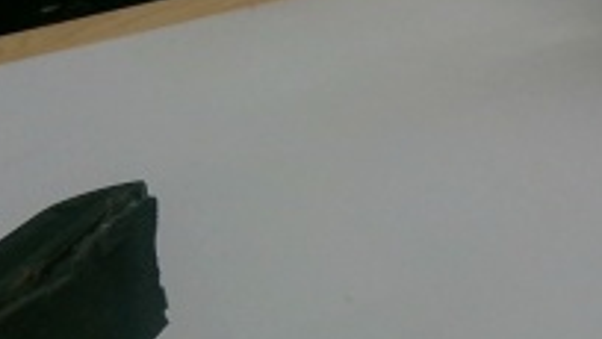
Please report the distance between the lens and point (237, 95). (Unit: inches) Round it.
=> 12 inches
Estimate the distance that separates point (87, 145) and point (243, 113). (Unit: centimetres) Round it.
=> 7 centimetres
